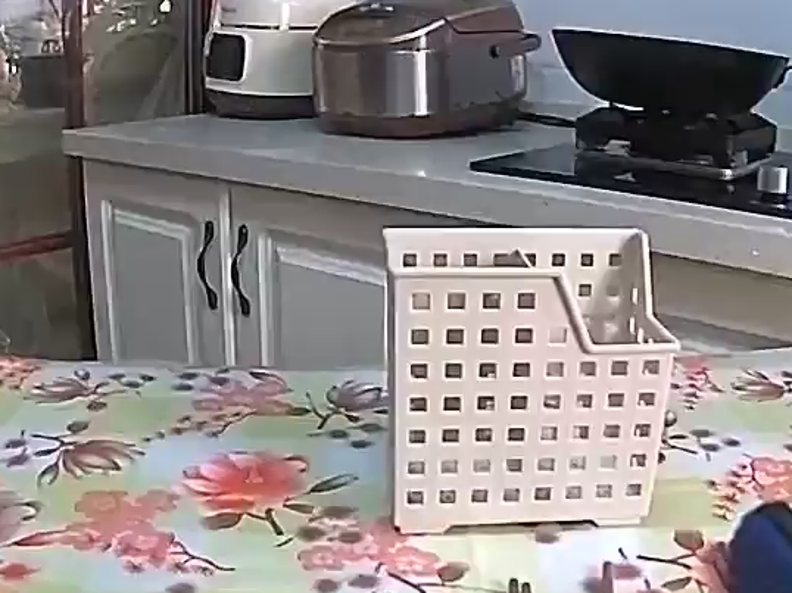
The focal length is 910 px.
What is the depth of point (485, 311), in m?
0.434
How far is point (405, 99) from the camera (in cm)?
129.7
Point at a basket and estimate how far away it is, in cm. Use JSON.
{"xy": [526, 352], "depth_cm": 43.9}
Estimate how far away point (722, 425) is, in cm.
58.9
